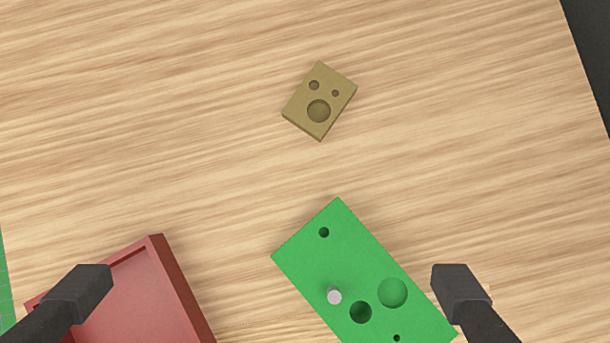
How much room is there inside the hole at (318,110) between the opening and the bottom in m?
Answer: 0.016
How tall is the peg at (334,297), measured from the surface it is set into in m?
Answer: 0.023
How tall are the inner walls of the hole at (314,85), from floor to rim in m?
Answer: 0.009
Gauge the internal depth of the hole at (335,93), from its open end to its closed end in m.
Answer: 0.007
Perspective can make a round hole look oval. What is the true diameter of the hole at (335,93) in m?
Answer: 0.009
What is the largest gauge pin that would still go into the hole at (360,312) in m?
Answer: 0.024
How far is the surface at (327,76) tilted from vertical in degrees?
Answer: 90
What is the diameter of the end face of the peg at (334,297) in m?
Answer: 0.014
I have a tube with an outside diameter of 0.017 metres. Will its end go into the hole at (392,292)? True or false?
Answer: True.
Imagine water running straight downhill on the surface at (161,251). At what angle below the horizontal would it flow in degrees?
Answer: 89
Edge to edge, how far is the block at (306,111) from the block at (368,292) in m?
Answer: 0.067
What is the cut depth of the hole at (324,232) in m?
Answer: 0.016
